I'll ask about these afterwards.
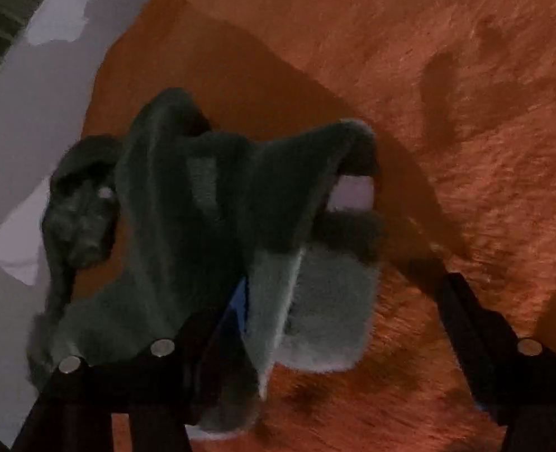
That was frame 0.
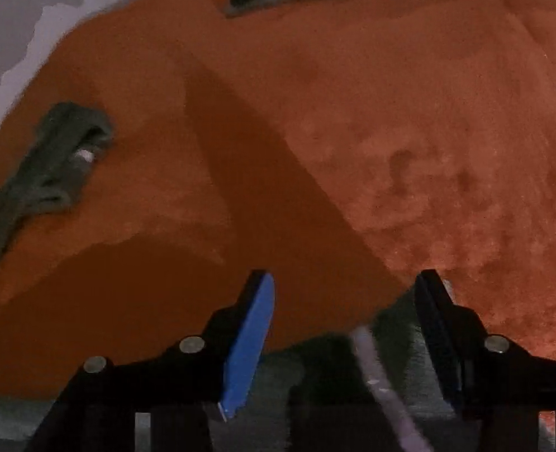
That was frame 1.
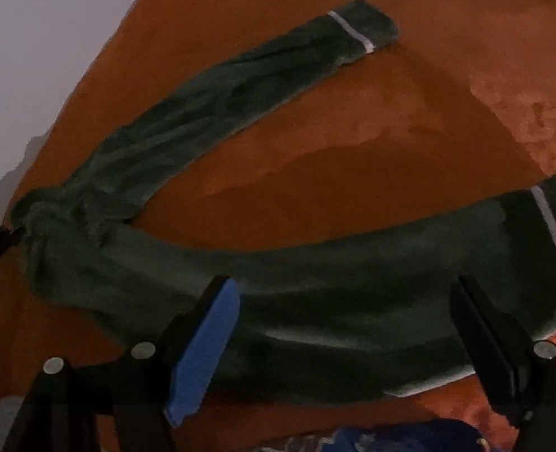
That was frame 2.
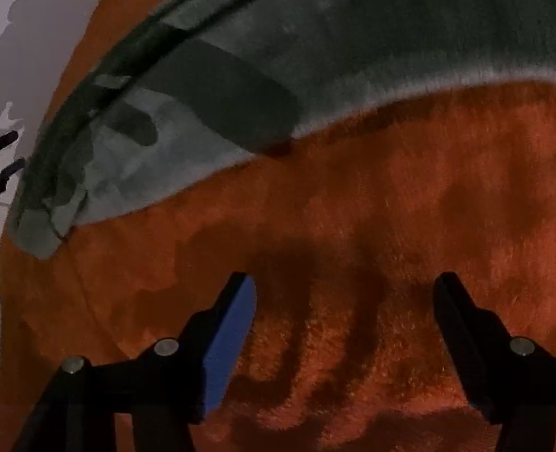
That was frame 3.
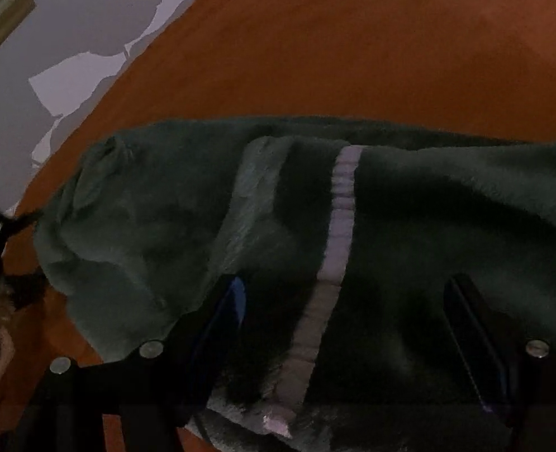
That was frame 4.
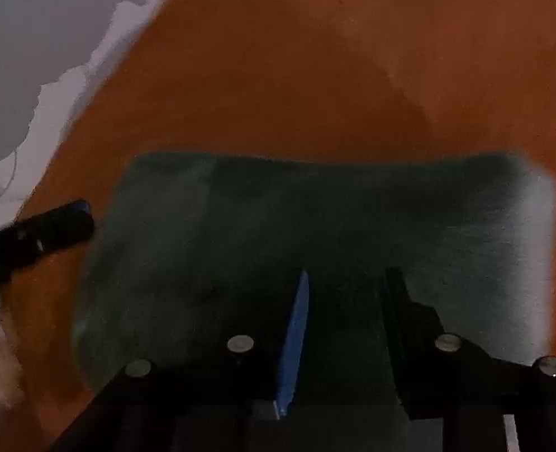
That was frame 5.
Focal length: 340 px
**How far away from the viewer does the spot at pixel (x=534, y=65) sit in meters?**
0.223 metres.

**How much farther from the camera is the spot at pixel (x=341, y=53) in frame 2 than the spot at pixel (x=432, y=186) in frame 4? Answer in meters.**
0.390 metres.

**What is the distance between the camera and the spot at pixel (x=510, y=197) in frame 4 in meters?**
0.126 metres.

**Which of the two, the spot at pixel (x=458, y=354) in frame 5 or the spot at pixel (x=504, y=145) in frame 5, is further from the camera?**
The spot at pixel (x=504, y=145) in frame 5.

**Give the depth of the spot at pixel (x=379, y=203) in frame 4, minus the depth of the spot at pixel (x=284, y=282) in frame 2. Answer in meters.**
-0.272 metres.

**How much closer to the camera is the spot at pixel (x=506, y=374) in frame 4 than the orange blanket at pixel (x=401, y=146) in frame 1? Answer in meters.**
0.204 metres.

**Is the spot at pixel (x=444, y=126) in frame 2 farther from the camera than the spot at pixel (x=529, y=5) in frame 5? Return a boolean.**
True

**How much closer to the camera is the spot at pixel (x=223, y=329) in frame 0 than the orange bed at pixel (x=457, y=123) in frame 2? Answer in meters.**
0.326 metres.

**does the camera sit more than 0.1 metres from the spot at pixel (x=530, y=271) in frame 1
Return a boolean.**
True

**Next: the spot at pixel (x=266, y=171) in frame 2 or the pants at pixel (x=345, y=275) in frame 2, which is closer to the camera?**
The pants at pixel (x=345, y=275) in frame 2.

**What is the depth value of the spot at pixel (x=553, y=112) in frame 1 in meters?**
0.231 metres.

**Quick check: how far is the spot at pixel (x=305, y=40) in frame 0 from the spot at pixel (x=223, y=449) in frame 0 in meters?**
0.292 metres.

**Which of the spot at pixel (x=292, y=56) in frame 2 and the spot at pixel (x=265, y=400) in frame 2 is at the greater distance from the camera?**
The spot at pixel (x=292, y=56) in frame 2.

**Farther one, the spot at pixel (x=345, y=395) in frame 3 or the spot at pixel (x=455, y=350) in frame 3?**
The spot at pixel (x=345, y=395) in frame 3.

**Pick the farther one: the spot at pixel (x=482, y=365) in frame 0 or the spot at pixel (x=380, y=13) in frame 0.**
The spot at pixel (x=380, y=13) in frame 0.

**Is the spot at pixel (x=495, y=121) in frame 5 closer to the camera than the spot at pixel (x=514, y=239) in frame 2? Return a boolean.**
True

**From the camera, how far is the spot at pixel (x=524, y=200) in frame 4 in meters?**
0.123 metres.

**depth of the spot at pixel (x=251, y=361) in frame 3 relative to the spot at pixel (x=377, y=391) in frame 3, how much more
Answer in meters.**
0.038 metres.

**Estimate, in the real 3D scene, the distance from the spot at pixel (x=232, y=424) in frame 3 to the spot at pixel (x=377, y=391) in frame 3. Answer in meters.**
0.084 metres.

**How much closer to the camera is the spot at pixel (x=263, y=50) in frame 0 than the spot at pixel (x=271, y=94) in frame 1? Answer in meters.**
0.082 metres.

